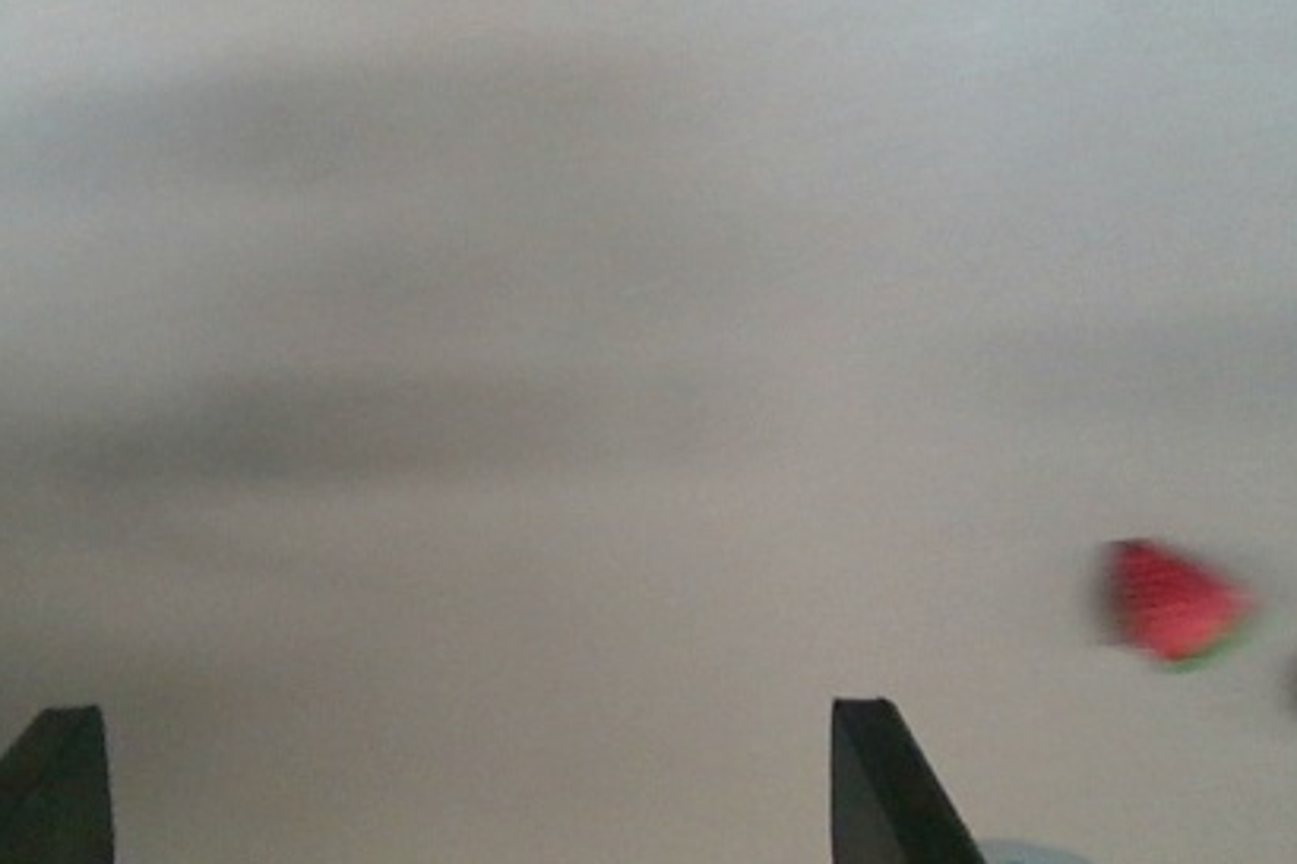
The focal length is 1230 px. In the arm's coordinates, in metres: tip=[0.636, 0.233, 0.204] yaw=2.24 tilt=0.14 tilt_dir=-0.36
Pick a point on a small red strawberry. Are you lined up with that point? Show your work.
Small red strawberry: pixel (1181, 609)
Where the gripper would land: (595, 339)
Gap right in the image ≈ 0.168 m
Gap up in the image ≈ -0.072 m
Image right, in the arm's axes = (cos(yaw), sin(yaw)) = (cos(2.24), sin(2.24)) = (-0.620, 0.784)
Image up, in the arm's axes = (-sin(yaw), cos(yaw)) = (-0.784, -0.620)
Move = gap right · image right + gap up · image up = 0.168 · (-0.620, 0.784) + (-0.072) · (-0.784, -0.620) = (-0.048, 0.176) m
Goal = tip + move = (0.636, 0.233) + (-0.048, 0.176) = (0.588, 0.409) m
Distance to move = √((-0.048)² + 0.176²) = 0.182 m
Lined up (within 0.02 m)? 0.182 ≥ 0.02, so no
